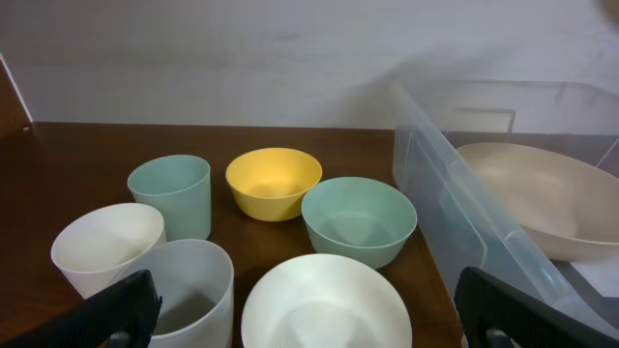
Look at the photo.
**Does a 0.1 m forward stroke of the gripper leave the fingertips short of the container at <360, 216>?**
yep

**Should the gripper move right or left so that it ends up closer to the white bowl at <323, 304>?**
right

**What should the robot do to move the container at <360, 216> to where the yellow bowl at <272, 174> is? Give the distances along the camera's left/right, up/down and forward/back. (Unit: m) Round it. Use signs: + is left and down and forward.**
[+0.12, -0.05, +0.06]

